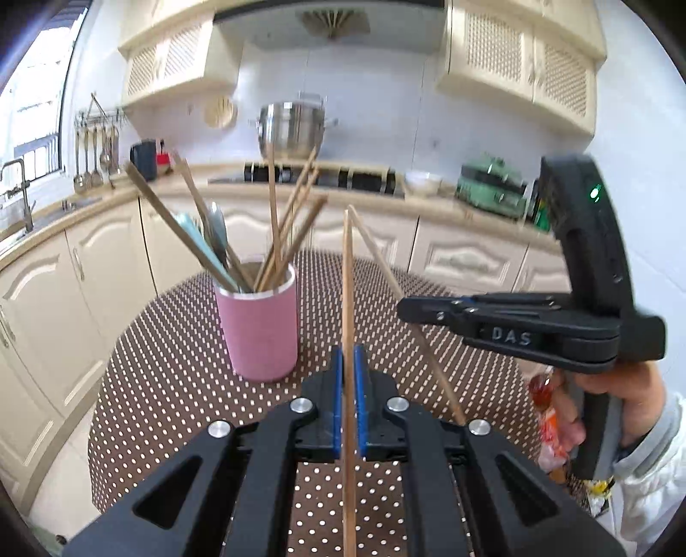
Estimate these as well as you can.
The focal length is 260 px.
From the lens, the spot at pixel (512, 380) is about 11.2 inches away.
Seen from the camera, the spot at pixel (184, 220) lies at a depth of 7.5 inches.
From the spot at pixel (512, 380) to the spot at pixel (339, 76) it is 54.7 inches.
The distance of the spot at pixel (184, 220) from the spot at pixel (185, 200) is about 34.8 inches.
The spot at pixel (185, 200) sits 34.1 inches from the camera.
